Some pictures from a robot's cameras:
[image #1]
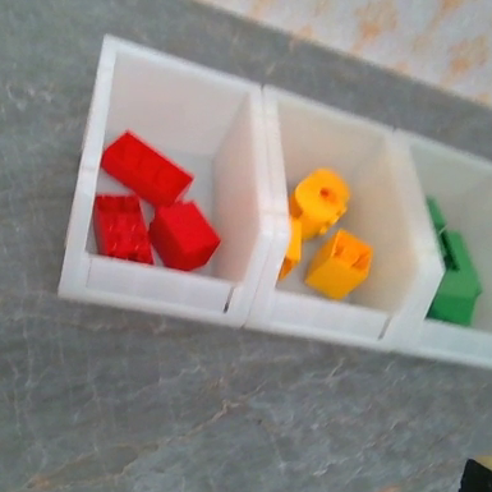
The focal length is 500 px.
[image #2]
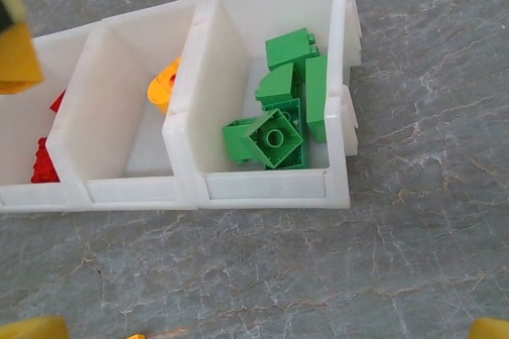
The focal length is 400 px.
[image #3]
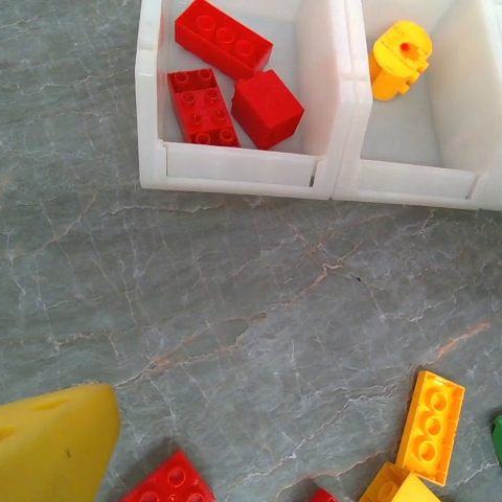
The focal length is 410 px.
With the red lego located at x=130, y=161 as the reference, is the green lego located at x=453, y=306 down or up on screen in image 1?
down
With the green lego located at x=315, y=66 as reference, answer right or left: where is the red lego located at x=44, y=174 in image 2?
left
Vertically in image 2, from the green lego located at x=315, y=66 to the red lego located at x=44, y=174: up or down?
down
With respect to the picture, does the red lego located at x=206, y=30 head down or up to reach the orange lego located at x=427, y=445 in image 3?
down
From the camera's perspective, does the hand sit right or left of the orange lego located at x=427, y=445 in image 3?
left
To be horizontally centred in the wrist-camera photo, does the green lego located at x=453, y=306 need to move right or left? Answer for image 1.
left
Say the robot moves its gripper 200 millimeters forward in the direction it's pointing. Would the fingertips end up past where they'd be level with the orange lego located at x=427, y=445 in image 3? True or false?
true
